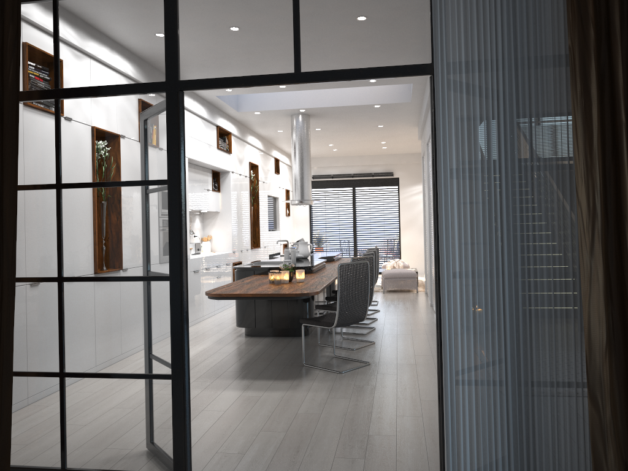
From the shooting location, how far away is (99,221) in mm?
2963

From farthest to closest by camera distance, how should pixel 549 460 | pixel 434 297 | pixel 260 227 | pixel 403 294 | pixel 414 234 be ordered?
1. pixel 414 234
2. pixel 260 227
3. pixel 403 294
4. pixel 434 297
5. pixel 549 460

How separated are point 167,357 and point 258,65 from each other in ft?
5.31

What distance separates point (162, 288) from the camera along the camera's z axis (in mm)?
2902

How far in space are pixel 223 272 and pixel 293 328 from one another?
2752 mm

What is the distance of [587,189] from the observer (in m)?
2.21

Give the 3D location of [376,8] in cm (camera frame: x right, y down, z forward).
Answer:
(31, -107, 274)

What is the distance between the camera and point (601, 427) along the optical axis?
214 cm

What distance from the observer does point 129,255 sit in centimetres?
293

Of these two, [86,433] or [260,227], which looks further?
[260,227]

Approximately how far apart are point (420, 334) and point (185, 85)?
190 inches

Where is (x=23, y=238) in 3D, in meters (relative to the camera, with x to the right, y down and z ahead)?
(-1.62, 0.09, 3.03)

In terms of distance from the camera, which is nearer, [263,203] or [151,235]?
[151,235]

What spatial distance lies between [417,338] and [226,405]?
300cm

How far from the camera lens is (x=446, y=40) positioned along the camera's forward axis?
8.03 ft

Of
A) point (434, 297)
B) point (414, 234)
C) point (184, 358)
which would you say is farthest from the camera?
point (414, 234)

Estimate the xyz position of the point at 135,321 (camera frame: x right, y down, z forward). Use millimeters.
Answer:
(-962, 537, 2925)

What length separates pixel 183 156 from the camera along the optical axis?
2879 millimetres

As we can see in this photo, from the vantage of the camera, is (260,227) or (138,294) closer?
(138,294)

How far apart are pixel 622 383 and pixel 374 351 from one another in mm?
3772

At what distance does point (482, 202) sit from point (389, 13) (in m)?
1.07

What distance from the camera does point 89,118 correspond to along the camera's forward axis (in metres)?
2.98

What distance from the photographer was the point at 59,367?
2.98 m
